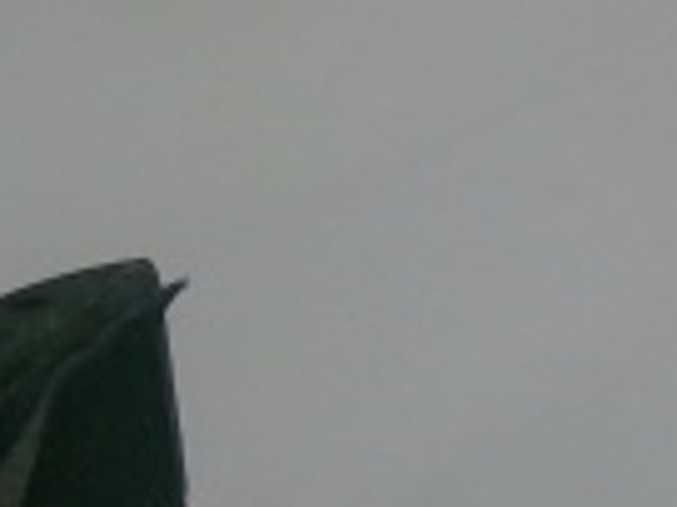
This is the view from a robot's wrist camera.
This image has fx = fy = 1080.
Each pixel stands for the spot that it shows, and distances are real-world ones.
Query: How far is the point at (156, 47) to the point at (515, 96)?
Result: around 108mm
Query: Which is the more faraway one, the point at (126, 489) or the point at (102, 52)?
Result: the point at (102, 52)
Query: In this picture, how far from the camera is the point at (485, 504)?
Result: around 189mm
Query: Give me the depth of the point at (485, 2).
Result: around 351mm
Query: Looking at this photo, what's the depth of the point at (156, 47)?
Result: around 338mm
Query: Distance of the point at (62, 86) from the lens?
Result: around 323mm
